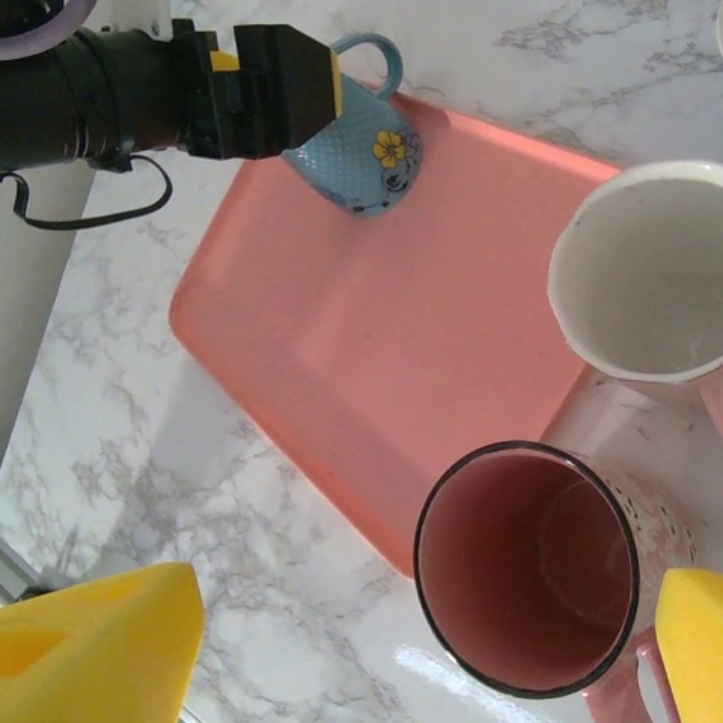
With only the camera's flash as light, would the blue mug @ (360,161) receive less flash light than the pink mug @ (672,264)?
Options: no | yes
yes
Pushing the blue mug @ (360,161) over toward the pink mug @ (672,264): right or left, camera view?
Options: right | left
right
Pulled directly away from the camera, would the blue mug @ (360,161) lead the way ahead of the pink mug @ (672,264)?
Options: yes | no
yes
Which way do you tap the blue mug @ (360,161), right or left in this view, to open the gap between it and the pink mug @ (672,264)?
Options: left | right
left
